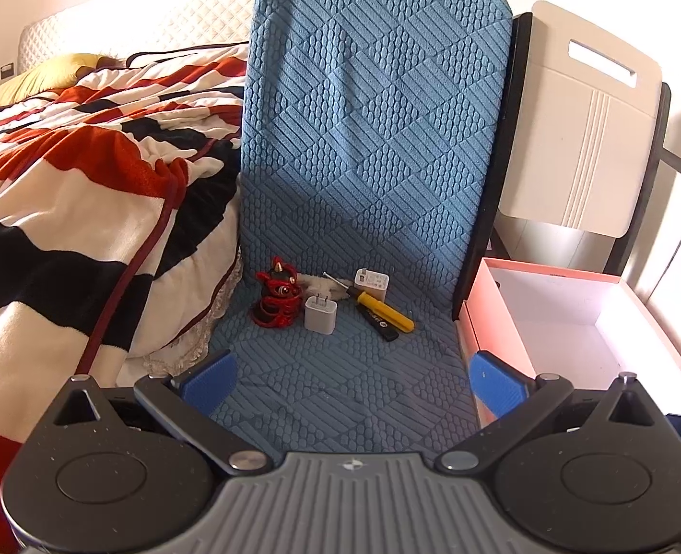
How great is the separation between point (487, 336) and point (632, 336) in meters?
0.30

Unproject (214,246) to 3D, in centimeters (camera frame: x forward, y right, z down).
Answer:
(45.8, -16.9, -4.0)

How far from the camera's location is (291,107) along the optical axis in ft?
1.46

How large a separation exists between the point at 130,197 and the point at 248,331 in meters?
0.24

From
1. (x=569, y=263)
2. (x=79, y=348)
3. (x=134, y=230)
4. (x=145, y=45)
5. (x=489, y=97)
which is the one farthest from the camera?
(x=145, y=45)

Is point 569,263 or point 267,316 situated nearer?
point 267,316

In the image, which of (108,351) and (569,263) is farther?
(569,263)

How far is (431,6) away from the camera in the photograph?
35.9 cm

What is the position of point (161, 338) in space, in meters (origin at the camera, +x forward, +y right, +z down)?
(0.324, -0.179, 0.062)

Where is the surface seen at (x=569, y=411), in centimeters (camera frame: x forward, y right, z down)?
(7.8, 6.2, 3.7)

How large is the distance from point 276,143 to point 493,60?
320mm

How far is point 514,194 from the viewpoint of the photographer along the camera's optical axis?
1.565ft

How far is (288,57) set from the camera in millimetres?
412

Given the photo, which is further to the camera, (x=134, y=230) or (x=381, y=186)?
(x=381, y=186)

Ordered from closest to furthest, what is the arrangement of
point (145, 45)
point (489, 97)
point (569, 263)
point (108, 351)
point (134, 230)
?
point (108, 351)
point (134, 230)
point (489, 97)
point (569, 263)
point (145, 45)

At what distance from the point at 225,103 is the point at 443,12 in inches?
18.82

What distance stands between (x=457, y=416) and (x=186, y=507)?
42.2 cm

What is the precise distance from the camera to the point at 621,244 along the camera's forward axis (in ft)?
1.69

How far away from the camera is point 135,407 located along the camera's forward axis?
82 millimetres

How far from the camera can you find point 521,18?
1.120 ft

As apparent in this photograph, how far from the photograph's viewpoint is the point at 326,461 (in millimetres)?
62

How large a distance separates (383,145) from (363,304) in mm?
235

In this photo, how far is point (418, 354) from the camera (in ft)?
1.62
